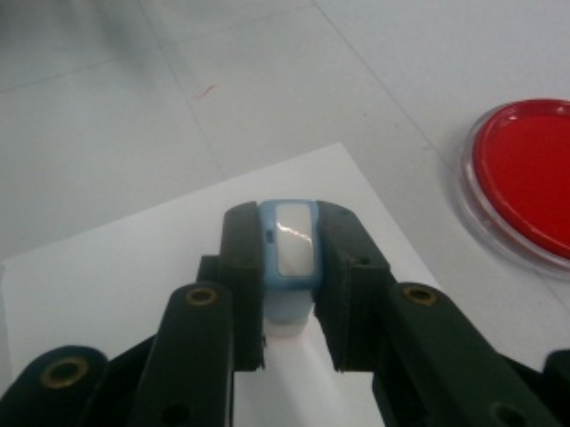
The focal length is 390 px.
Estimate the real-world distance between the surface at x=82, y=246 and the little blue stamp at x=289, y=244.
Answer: 3.7 inches
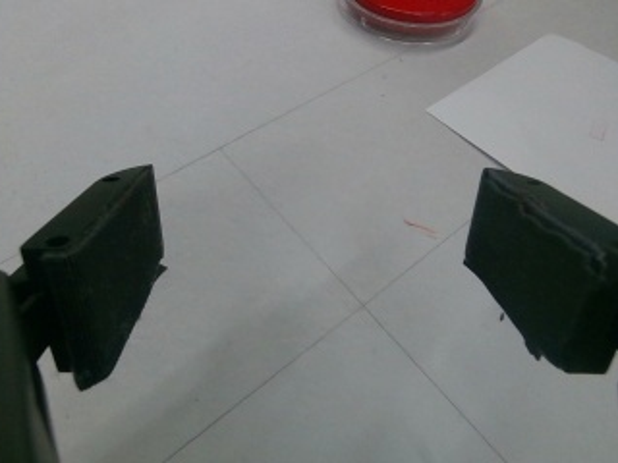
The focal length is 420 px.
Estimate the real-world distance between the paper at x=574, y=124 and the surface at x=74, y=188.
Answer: 8.9 inches
